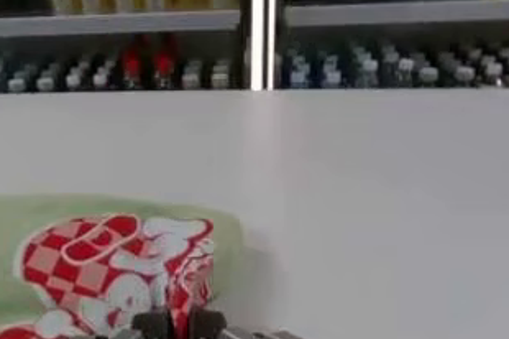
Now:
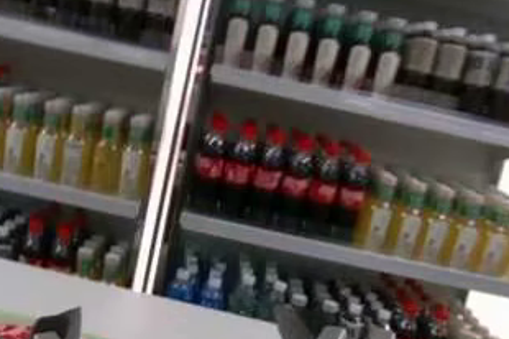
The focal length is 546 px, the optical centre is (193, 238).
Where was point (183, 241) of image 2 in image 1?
[288, 41]
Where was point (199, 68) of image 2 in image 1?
out of view
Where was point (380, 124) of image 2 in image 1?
out of view
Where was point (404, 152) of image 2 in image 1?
out of view
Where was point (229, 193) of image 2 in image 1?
out of view
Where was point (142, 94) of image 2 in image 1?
out of view
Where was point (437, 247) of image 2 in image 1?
out of view
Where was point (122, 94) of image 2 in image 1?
out of view
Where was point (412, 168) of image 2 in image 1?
out of view
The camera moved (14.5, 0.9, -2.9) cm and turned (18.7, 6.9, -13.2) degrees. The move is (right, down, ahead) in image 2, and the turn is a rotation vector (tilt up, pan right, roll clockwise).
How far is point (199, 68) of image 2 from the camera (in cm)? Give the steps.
Match in image 1: out of view, so can't triangulate
Depth by eye ≈ 118.9 cm
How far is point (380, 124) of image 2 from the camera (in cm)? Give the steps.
Match in image 1: out of view, so can't triangulate
Depth by eye ≈ 158.6 cm
